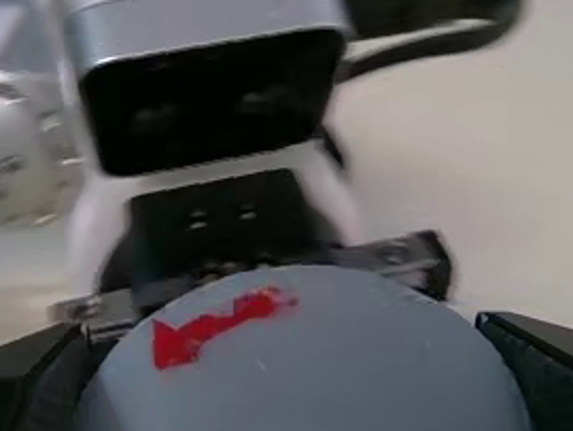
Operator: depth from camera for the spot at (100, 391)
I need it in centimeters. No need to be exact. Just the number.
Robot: 9
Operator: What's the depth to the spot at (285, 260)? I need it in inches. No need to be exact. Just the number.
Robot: 6
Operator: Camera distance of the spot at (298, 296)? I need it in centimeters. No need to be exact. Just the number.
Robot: 9
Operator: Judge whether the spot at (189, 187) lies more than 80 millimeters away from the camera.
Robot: Yes
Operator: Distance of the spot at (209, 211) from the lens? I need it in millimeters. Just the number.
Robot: 155
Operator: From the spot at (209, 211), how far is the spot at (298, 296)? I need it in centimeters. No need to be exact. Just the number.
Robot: 6
